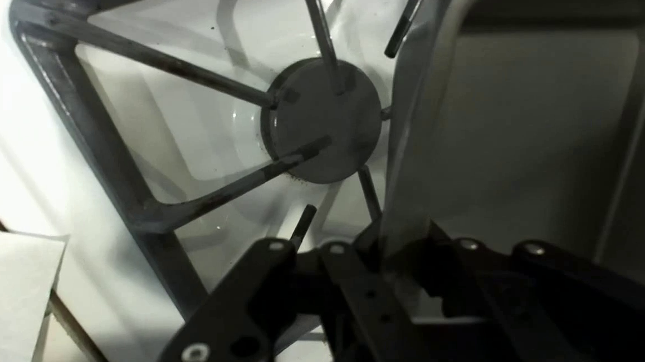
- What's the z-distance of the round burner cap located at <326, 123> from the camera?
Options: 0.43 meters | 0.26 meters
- 0.26 meters
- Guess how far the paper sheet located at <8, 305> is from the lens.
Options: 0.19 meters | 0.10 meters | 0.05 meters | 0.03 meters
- 0.19 meters
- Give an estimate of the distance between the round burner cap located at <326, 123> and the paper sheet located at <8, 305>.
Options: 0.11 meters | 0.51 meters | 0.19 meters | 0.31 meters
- 0.19 meters
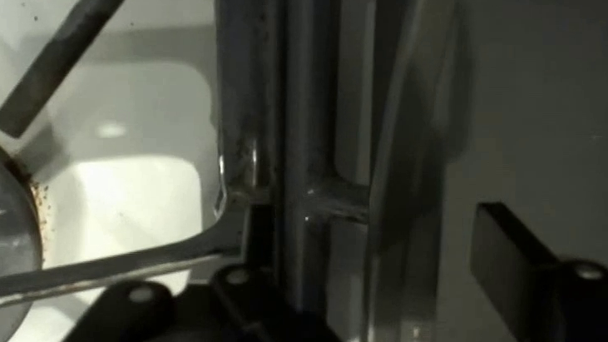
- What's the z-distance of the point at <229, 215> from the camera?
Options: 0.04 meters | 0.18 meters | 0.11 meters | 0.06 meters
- 0.18 meters
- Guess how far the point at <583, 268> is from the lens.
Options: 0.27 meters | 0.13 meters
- 0.13 meters
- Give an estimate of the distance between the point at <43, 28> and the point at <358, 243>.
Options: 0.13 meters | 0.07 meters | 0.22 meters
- 0.13 meters
